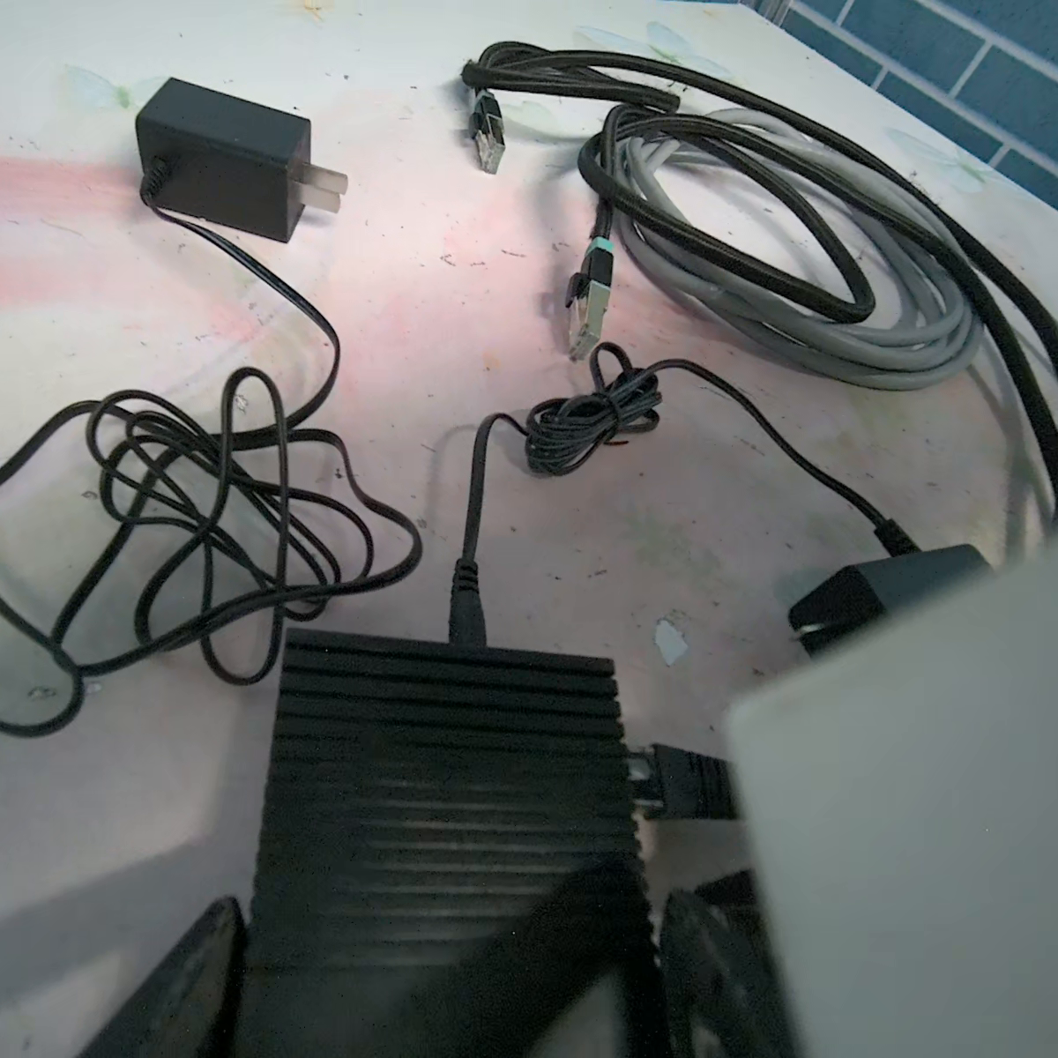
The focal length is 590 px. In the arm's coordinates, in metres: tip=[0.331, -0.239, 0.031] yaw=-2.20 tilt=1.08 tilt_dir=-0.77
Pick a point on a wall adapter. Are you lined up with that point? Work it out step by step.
Wall adapter: pixel (227, 169)
Spot straight below the gripper: (444, 922)
Gap right in the image: about -0.073 m
Gap up in the image: about 0.207 m
Image right, in the arm's axes = (cos(yaw), sin(yaw)) = (cos(-2.20), sin(-2.20)) = (-0.589, -0.808)
Image up, in the arm's axes = (-sin(yaw), cos(yaw)) = (0.808, -0.589)
Move = gap right * image right + gap up * image up = -0.073 * (-0.589, -0.808) + 0.207 * (0.808, -0.589) = (0.210, -0.063) m
Target = tip + move = (0.331, -0.239) + (0.210, -0.063) = (0.541, -0.302) m
Distance to move = sqrt(0.210^2 + (-0.063)^2) = 0.219 m
Lined up (within 0.02 m)? 0.219 >= 0.02, so no
